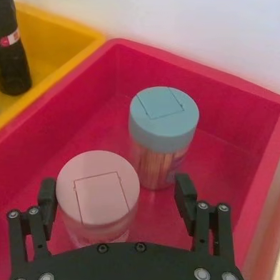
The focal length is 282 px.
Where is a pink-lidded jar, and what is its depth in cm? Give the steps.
Location: (96, 202)
Endpoints: (56, 196), (139, 196)
Apparent span = 139 - 56 = 83 px
Actual span ≈ 4.6 cm
Distance from the camera = focal length · actual span / apparent span = 282 · 4.6 / 83 = 15.6 cm
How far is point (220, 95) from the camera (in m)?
0.246
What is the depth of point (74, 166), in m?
0.168
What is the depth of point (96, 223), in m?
0.151
